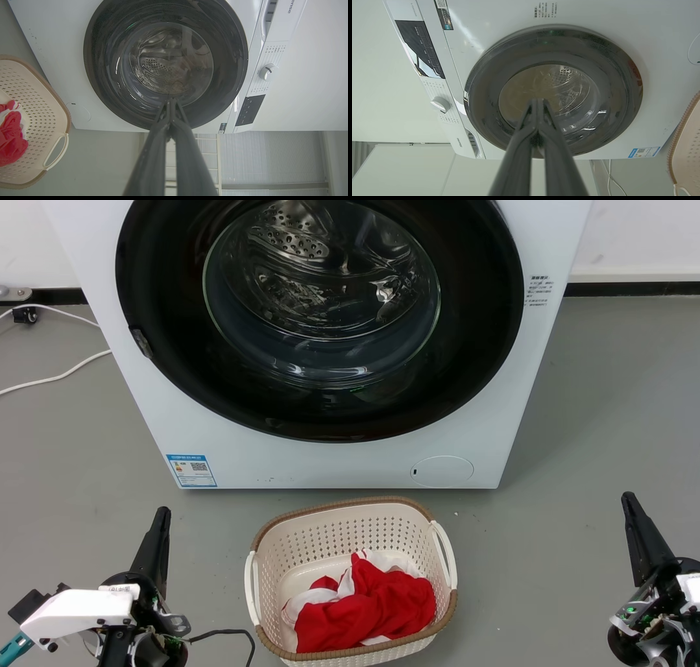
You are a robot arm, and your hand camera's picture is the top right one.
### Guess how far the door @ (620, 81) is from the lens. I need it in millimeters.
421 mm

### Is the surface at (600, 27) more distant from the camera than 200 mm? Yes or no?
yes

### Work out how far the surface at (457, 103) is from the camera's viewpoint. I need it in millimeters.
542 mm

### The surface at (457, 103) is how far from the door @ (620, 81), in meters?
0.463 m

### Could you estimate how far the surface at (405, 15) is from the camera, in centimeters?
38.8 cm

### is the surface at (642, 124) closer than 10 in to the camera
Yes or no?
no

